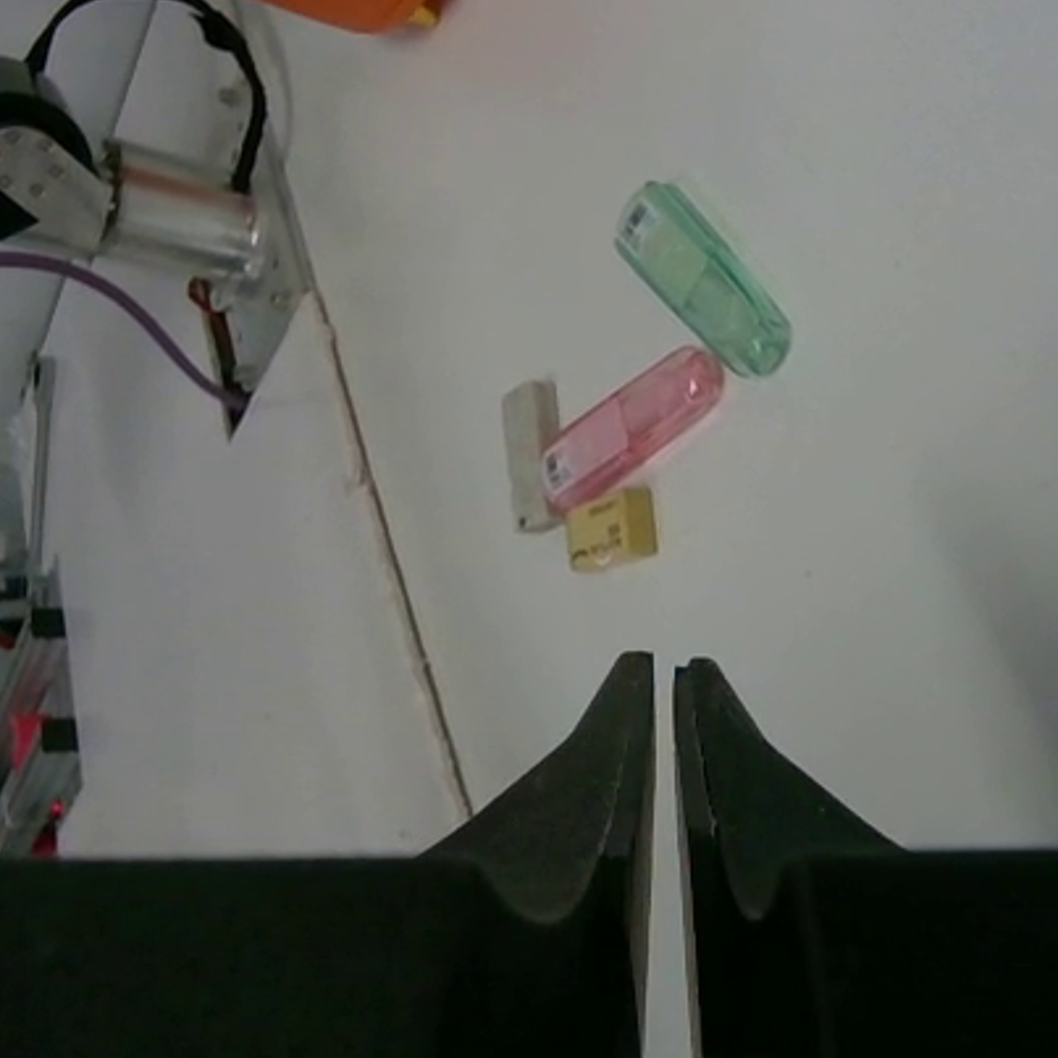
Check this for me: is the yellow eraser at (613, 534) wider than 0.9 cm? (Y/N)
Y

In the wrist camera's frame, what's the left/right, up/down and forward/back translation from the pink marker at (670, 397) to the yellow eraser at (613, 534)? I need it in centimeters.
Left 1.9 cm; down 4.3 cm; forward 1.3 cm

